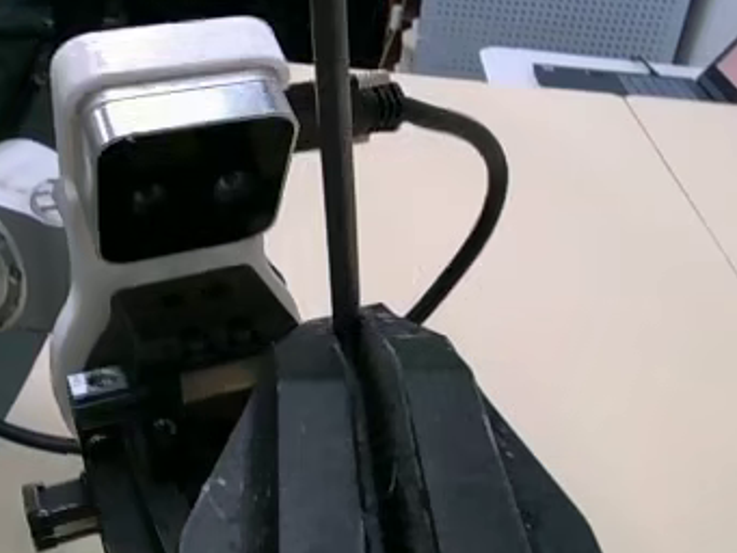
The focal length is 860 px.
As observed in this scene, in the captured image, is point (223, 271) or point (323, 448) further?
point (223, 271)

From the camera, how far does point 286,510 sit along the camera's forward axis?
6.5cm

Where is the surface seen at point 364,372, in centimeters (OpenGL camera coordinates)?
(-0.1, -1.0, -8.6)

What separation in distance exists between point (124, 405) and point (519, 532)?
137 millimetres

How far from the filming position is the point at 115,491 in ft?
0.589

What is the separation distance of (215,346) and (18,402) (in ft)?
0.689

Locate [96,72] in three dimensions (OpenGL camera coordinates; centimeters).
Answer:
(-5.0, 3.8, -15.2)

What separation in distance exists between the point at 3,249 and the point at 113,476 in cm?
9.4

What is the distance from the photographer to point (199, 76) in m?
0.161

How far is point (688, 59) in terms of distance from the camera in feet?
4.407

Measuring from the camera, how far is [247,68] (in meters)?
0.166

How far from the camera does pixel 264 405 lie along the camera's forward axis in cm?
7.6

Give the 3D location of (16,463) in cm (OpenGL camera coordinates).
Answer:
(-14.2, -7.6, -33.0)

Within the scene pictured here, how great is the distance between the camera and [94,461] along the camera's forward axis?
186mm

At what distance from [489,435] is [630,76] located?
1.088m

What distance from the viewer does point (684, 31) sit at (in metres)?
1.366

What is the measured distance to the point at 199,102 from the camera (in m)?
0.157

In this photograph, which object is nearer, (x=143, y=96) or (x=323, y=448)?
(x=323, y=448)

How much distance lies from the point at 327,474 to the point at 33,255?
20.2cm

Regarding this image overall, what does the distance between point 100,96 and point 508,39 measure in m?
1.272
